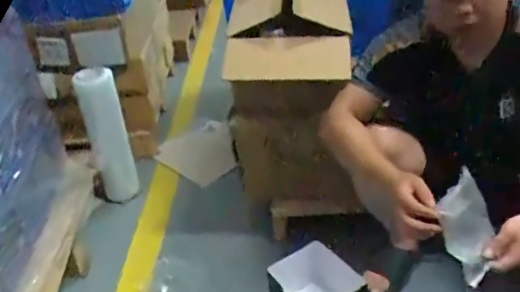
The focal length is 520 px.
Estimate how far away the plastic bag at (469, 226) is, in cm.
96.1
